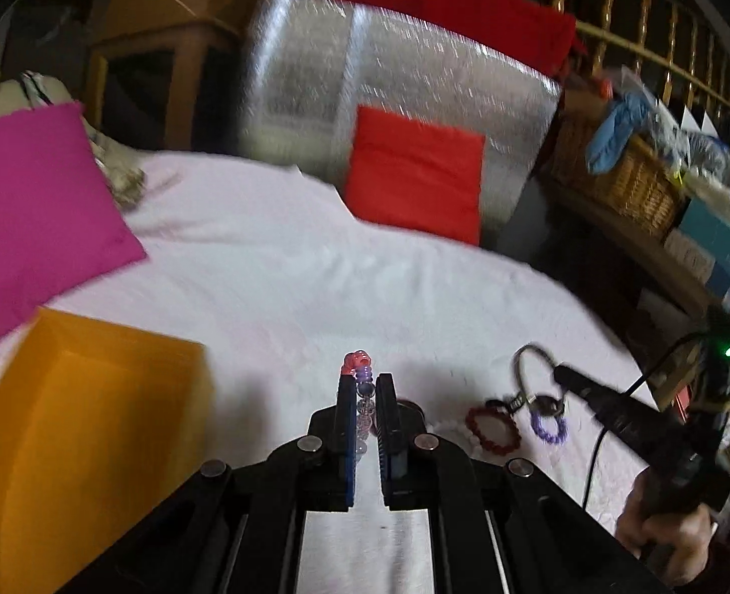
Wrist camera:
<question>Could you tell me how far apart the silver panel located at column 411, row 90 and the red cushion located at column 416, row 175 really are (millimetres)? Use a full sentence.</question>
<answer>The Euclidean distance from the silver panel located at column 411, row 90 to the red cushion located at column 416, row 175 measures 298mm.</answer>
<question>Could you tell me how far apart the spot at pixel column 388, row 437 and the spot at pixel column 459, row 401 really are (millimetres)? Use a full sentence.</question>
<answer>The Euclidean distance from the spot at pixel column 388, row 437 to the spot at pixel column 459, row 401 measures 259mm.</answer>
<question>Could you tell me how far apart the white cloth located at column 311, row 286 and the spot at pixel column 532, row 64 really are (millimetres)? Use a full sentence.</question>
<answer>The Euclidean distance from the white cloth located at column 311, row 286 to the spot at pixel column 532, row 64 measures 978mm.</answer>
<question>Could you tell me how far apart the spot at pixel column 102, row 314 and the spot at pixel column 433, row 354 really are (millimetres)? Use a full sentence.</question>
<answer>The Euclidean distance from the spot at pixel column 102, row 314 to the spot at pixel column 433, row 354 measures 403mm.</answer>
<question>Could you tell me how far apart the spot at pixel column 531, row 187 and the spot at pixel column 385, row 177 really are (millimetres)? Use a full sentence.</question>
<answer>The Euclidean distance from the spot at pixel column 531, row 187 to the spot at pixel column 385, row 177 measures 578mm.</answer>
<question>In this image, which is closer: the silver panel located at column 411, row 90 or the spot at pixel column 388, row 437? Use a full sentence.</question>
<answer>Between the silver panel located at column 411, row 90 and the spot at pixel column 388, row 437, the one more in the foreground is the spot at pixel column 388, row 437.</answer>
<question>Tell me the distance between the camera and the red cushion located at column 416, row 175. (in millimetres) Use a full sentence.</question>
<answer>The red cushion located at column 416, row 175 sits 780mm from the camera.</answer>
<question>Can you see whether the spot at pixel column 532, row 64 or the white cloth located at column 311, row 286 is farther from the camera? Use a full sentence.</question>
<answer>Between the spot at pixel column 532, row 64 and the white cloth located at column 311, row 286, the more distant from the lens is the spot at pixel column 532, row 64.</answer>
